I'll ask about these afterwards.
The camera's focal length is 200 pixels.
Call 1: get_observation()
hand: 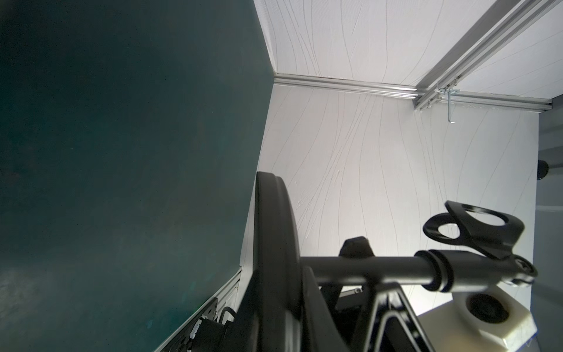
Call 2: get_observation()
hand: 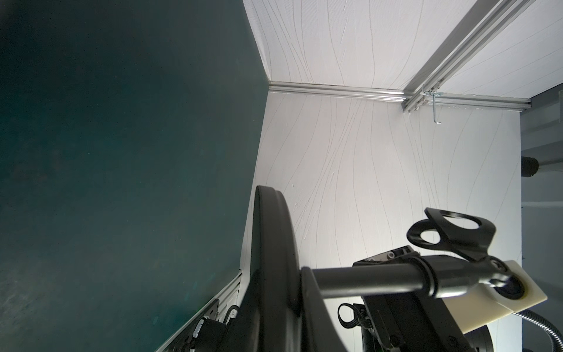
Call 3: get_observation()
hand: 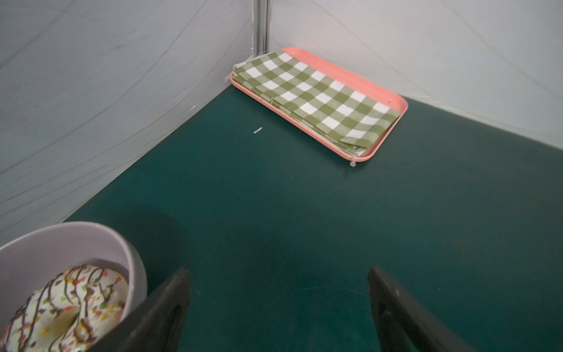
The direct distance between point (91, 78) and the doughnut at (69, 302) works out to 9.1 inches.
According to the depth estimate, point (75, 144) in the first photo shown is 6.9 inches from the camera.
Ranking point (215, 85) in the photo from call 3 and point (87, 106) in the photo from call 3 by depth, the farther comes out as point (215, 85) in the photo from call 3.
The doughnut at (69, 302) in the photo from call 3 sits 5.5 inches from the camera.
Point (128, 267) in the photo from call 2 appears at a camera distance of 10.3 inches.
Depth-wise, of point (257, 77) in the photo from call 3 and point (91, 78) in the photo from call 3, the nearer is point (91, 78) in the photo from call 3.
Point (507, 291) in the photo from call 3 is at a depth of 7.9 inches.
